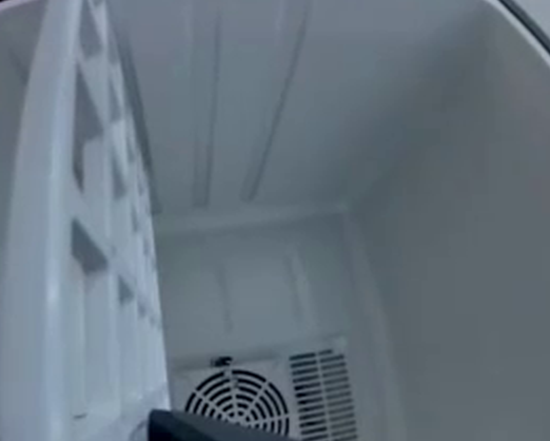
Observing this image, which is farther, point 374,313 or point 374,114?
point 374,313

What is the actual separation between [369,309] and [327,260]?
0.05 m

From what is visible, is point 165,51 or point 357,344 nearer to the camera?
point 165,51

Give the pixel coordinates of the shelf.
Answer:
(76, 275)

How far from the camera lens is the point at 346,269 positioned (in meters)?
0.29

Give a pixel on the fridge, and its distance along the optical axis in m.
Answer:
(430, 258), 0.221 m

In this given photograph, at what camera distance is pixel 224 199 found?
0.839 ft

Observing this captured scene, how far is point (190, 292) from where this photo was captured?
251 mm

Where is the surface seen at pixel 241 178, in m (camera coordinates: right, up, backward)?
(-0.023, 0.031, -0.235)

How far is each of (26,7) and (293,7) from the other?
0.11m

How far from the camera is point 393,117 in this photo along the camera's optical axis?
8.52 inches

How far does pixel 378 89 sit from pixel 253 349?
0.651 ft

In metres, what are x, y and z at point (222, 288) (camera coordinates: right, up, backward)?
(-0.041, -0.055, -0.259)

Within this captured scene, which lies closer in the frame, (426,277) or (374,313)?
(426,277)

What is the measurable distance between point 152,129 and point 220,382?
7.17 inches

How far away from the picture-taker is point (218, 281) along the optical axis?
0.853 feet

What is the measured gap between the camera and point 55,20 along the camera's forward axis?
0.06 m

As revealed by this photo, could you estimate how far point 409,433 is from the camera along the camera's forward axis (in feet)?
0.74

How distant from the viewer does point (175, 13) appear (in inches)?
4.56
